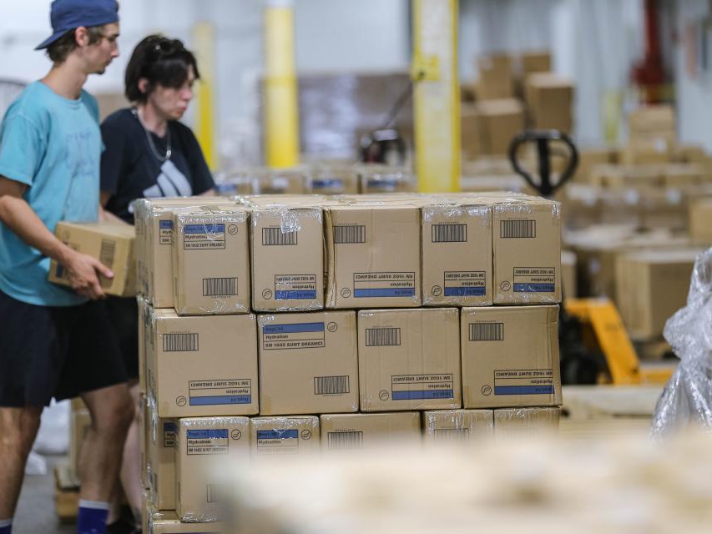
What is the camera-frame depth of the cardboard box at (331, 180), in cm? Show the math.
Opposite edges: (309, 180), (358, 180)
Physical size across the line of sight ≈ 21.1 cm
Size in the image = 358 - 309 = 49 px
Focal length ≈ 2360 px
Distance = focal length * physical size / size in the image = 2360 * 21.1 / 49 = 1016.2 cm
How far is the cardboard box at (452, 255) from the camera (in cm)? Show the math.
Opposite edges: (456, 203), (456, 306)
Physical size across the line of sight ≈ 27.6 cm
Size in the image = 306 - 203 = 103 px
Distance = focal length * physical size / size in the image = 2360 * 27.6 / 103 = 632.4 cm
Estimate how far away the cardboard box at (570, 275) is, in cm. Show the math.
Opposite edges: (568, 250), (569, 298)
Physical size across the line of sight ≈ 32.6 cm
Size in the image = sqrt((569 - 568)^2 + (298 - 250)^2) = 48 px
Distance = focal length * physical size / size in the image = 2360 * 32.6 / 48 = 1602.8 cm
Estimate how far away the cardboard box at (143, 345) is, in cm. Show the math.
Opposite edges: (144, 298), (143, 393)
Physical size across the line of sight ≈ 28.0 cm
Size in the image = sqrt((144 - 143)^2 + (393 - 298)^2) = 95 px
Distance = focal length * physical size / size in the image = 2360 * 28.0 / 95 = 695.6 cm
